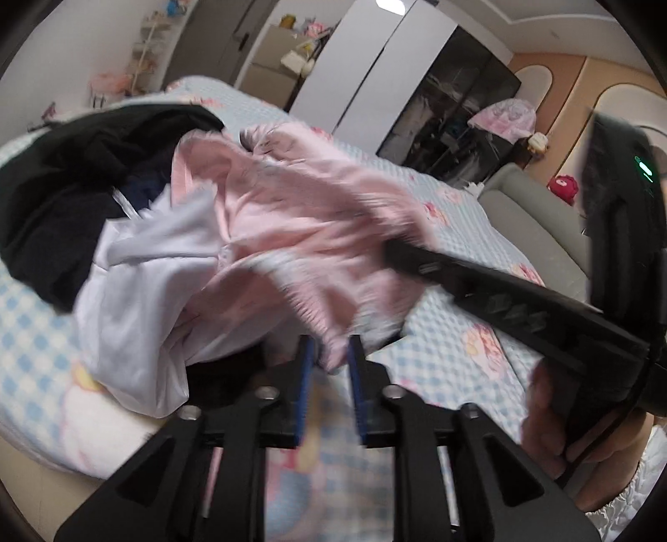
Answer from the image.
Question: Checking: how far is pixel <131, 142> from my camera right now?
[A] 3.6 in
[B] 7.7 in
Answer: [B]

Question: What is the direct line distance between pixel <354, 201> and pixel <323, 71>?
[A] 147.9 in
[B] 79.4 in
Answer: [B]

Question: What is the distance between the camera and pixel <480, 346>?
[A] 18.3 in
[B] 11.3 in
Answer: [A]

Question: Tell me how much more distant pixel <354, 201> is than pixel <367, 398>.
[A] 4.6 in
[B] 2.0 in
[C] 3.0 in
Answer: [B]

Question: Between pixel <284, 411> and pixel <323, 71>, which is further from where the shot was taken?
[A] pixel <323, 71>
[B] pixel <284, 411>
Answer: [A]

